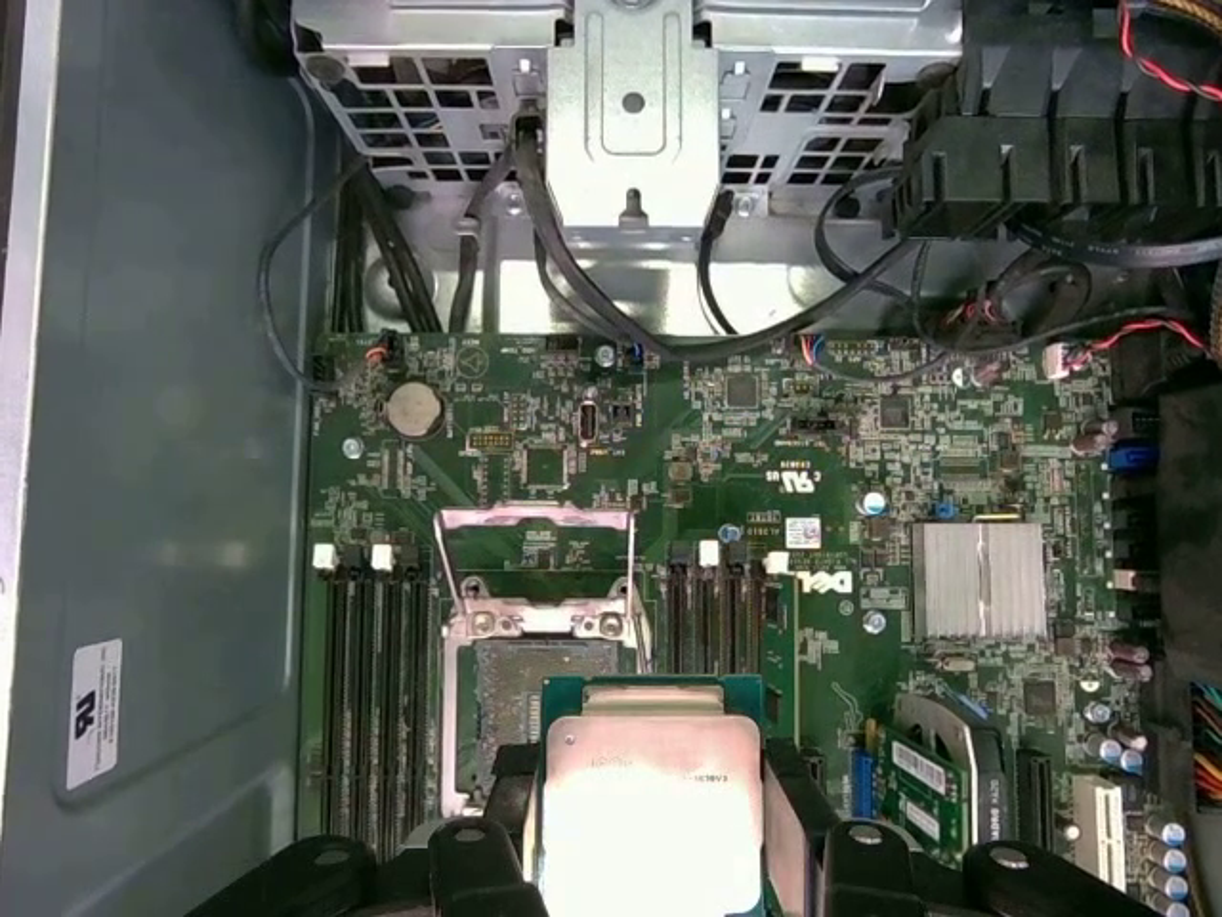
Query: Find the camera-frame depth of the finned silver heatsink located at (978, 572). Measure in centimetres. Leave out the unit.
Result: 27
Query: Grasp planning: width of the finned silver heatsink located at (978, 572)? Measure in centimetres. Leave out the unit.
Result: 5
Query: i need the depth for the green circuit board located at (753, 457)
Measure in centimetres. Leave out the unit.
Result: 28
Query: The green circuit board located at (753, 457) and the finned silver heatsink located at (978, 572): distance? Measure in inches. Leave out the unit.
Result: 4
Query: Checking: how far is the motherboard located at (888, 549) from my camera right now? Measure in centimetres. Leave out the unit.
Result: 28
